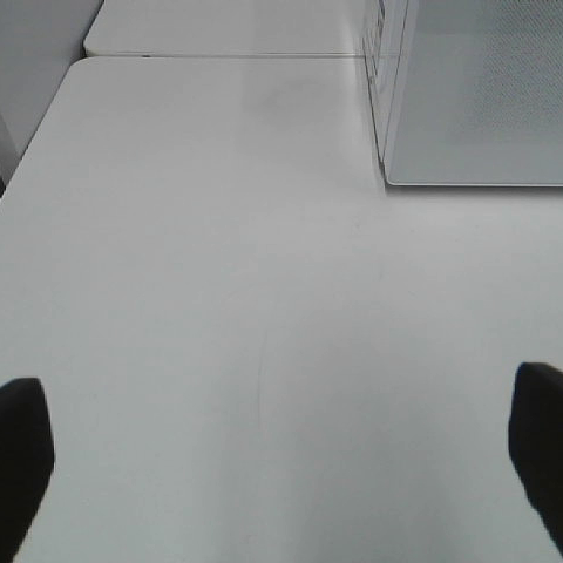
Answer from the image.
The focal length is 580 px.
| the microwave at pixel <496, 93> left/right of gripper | right |
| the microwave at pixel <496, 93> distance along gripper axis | 36.5 centimetres |
